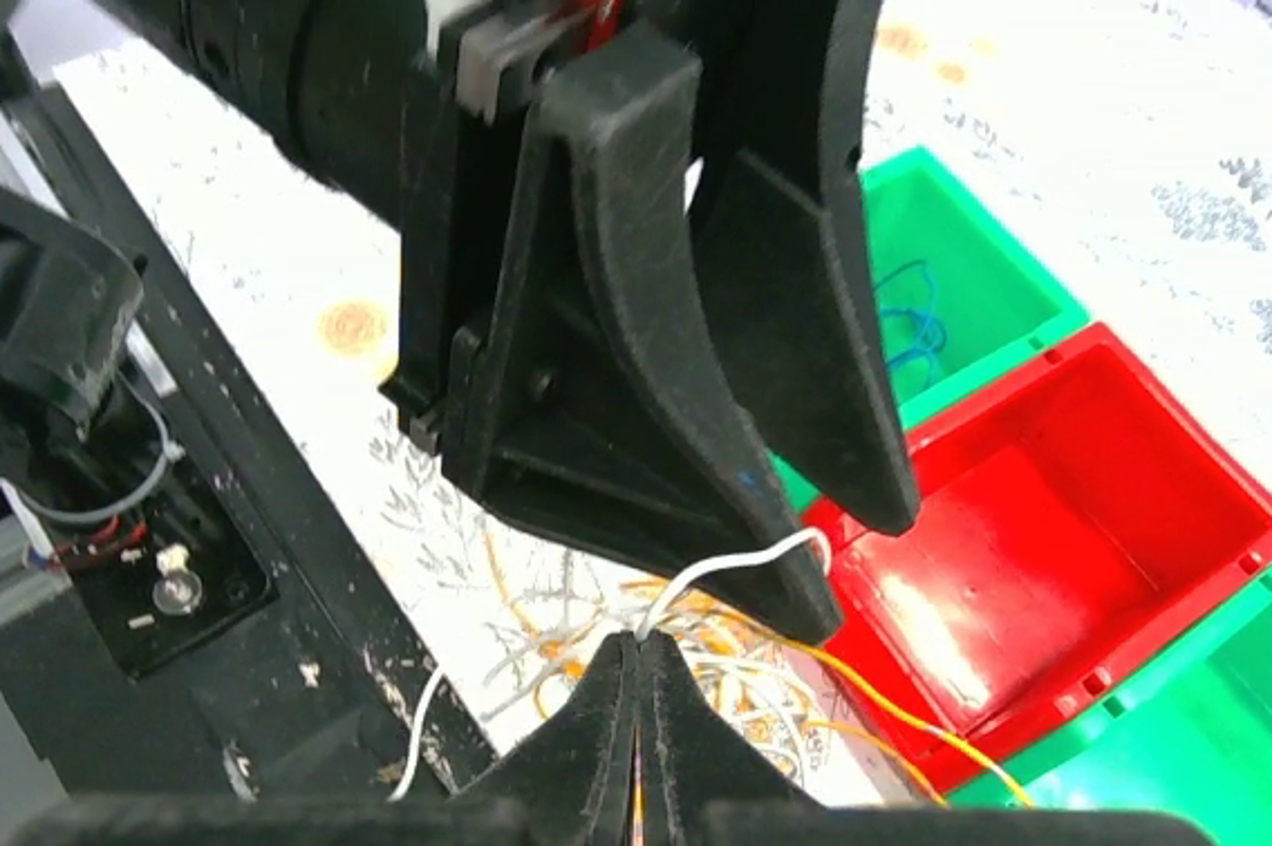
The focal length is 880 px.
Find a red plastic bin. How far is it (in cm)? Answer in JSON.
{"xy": [1087, 522], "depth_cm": 42.5}
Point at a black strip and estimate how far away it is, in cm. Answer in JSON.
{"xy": [316, 542], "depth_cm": 40.3}
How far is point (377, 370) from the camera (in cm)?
43.8
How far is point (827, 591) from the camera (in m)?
0.17
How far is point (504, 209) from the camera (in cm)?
13.7
